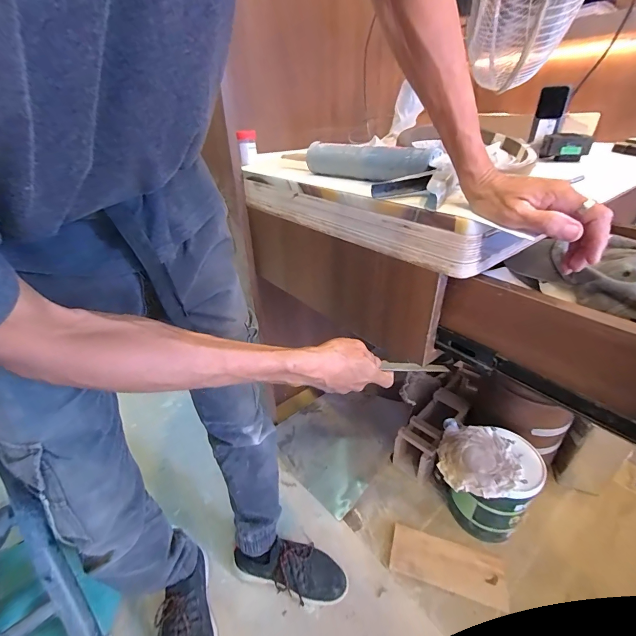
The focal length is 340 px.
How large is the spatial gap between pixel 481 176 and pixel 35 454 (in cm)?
57.6

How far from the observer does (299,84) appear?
0.806m

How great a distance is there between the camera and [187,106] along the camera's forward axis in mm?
251

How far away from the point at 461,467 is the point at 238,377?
2.052 feet

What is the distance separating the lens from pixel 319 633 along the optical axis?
67.1cm

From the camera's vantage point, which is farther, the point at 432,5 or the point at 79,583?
the point at 79,583

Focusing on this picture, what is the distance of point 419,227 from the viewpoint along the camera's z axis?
0.411 meters

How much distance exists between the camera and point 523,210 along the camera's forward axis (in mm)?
325

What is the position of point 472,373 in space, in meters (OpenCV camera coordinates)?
(0.506, 0.184, 1.105)

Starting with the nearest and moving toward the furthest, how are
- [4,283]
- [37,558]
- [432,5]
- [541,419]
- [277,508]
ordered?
[4,283]
[432,5]
[37,558]
[277,508]
[541,419]

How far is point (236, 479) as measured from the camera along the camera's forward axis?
25.45 inches

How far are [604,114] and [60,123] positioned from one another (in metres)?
1.241

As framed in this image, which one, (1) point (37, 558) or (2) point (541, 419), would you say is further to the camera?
(2) point (541, 419)

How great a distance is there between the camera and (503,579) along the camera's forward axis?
2.395ft

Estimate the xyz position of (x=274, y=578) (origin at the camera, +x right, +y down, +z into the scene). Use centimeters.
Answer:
(-9.1, 54.6, 70.5)

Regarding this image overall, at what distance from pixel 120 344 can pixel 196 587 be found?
0.645 m

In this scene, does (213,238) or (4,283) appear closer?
(4,283)

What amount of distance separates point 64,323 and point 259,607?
2.494 ft

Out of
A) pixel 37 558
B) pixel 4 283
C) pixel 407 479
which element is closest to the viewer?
pixel 4 283

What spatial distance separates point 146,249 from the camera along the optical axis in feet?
1.277

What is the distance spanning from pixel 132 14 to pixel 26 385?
0.366 meters

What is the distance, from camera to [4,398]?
0.360 m

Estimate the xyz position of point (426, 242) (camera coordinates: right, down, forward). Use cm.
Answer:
(13.3, -9.2, 41.2)
